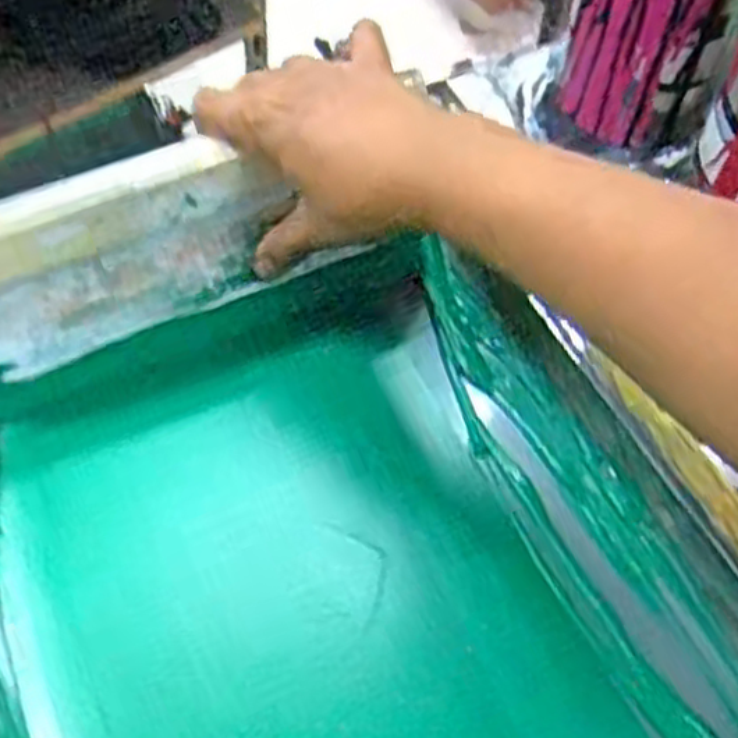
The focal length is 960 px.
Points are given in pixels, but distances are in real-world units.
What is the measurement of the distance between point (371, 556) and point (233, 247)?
0.583 feet

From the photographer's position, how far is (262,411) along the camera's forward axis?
21.10 inches

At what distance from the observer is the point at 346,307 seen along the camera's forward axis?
0.573 meters

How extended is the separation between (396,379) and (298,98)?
16.1cm

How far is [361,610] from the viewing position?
1.543 ft

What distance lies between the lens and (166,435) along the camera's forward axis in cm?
52.9

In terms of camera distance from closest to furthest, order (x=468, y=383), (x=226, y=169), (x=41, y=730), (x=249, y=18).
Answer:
(x=41, y=730), (x=226, y=169), (x=468, y=383), (x=249, y=18)

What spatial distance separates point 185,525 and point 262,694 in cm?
10.1

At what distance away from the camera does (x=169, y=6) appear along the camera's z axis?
4.414 ft

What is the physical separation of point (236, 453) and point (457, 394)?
130 mm

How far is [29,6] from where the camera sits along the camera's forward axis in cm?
130.1

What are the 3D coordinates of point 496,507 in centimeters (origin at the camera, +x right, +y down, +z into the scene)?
(6.8, 7.5, 50.7)

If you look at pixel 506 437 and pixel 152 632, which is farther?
pixel 506 437

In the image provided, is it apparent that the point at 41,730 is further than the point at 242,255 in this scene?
No

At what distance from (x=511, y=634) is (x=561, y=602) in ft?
0.104

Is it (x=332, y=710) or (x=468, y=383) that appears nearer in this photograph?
(x=332, y=710)

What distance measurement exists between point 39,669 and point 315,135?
28.5 cm

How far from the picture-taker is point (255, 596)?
479 mm

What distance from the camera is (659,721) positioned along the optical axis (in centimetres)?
43.3

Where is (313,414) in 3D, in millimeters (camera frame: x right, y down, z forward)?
(-31, 26, 536)

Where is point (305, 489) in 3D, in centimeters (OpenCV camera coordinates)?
(-3.4, 6.6, 51.1)

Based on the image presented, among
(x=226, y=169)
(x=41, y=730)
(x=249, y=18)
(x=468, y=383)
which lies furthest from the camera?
(x=249, y=18)

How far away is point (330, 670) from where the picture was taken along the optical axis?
0.454 m
